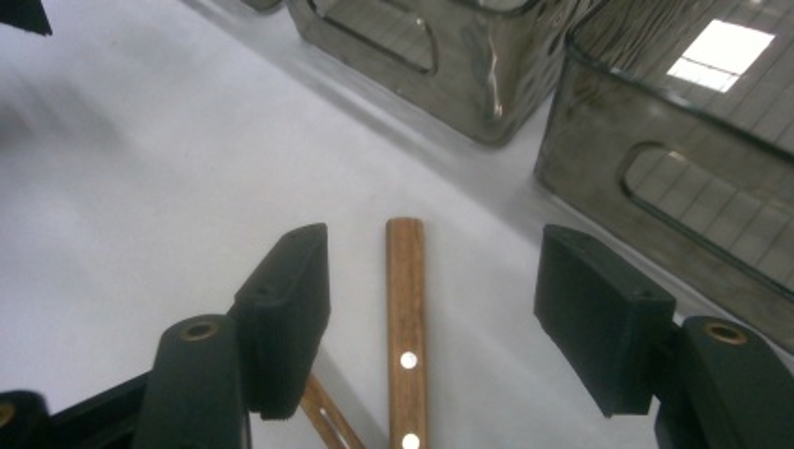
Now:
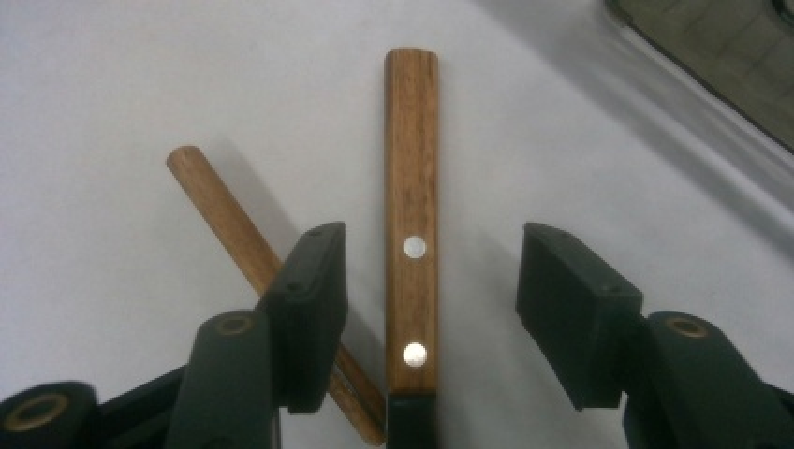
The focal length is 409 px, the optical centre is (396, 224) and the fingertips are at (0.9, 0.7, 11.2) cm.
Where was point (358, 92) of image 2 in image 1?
[367, 247]
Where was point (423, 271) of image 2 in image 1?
[415, 378]
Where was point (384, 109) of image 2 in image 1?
[385, 261]
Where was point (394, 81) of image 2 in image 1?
[392, 241]
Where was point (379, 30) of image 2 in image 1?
[382, 203]
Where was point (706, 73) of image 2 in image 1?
[611, 225]
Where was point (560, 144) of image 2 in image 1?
[514, 278]
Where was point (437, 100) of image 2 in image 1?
[422, 252]
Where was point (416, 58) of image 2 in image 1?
[407, 224]
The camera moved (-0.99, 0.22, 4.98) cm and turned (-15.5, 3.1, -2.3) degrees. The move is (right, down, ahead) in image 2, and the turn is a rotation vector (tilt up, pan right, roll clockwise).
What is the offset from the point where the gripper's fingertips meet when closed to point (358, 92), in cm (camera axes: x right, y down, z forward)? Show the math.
In image 1: (367, 247)
Lens distortion: small
With the camera's turn undone = (367, 247) rotated by (15.5, -3.1, 2.3) degrees = (345, 133)
Shift in y = 133 − 92 = 41 px
Pixels from centre = 133 − 224 = -91 px
Depth = (focal length × move down − pixels from centre × move ahead) / shift = (409 × 0.22 − (-91) × 4.98) / 41 = (89.98 − (-453.18)) / 41 = 543.16 / 41 = 13.2 cm
Right of the camera = (x − centre x) × depth / focal length = (358 − 396) × 13.2 / 409 = -1.2 cm
Down from the camera = (y − centre y) × depth / focal length = (92 − 224) × 13.2 / 409 = -4.3 cm
From the fingertips = (right, down, depth) − fingertips = (-1.2, -4.3, 13.2) − (0.9, 0.7, 11.2) = (-2.1, -5.0, 2.0) cm
Between the fingers? no
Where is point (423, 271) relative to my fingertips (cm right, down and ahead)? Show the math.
In image 1: (415, 378)
Lens distortion: small
With the camera's turn undone = (415, 378) rotated by (15.5, -3.1, 2.3) degrees = (389, 261)
Shift in x = 389 − 423 = -34 px
Pixels from centre = 389 − 396 = -7 px
Depth = (focal length × move right − pixels from centre × move ahead) / shift = (409 × (-0.99) − (-7) × 4.98) / (-34) = (-404.91 − (-34.86)) / (-34) = -370.05 / (-34) = 10.9 cm
Right of the camera = (x − centre x) × depth / focal length = (423 − 396) × 10.9 / 409 = 0.7 cm
Down from the camera = (y − centre y) × depth / focal length = (271 − 224) × 10.9 / 409 = 1.3 cm
From the fingertips = (right, down, depth) − fingertips = (0.7, 1.3, 10.9) − (0.9, 0.7, 11.2) = (-0.2, 0.6, -0.3) cm
Between the fingers? yes
